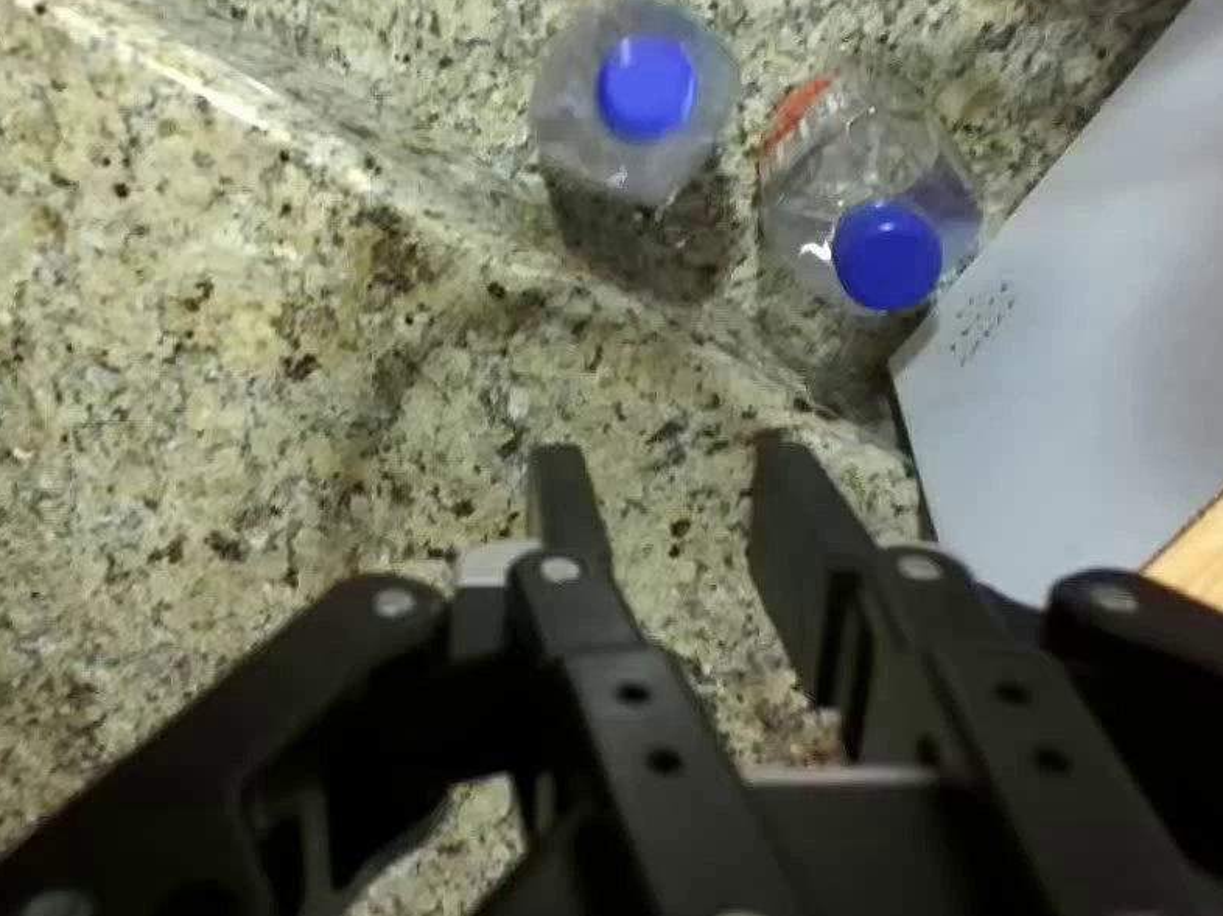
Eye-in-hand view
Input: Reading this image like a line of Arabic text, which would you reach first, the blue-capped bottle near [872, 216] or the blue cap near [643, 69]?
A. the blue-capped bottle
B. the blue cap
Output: A.
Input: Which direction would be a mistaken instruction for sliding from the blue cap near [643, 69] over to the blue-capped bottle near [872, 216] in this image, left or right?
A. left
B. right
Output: A.
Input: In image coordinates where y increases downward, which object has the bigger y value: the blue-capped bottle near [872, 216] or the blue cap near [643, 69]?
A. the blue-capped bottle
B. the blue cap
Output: A.
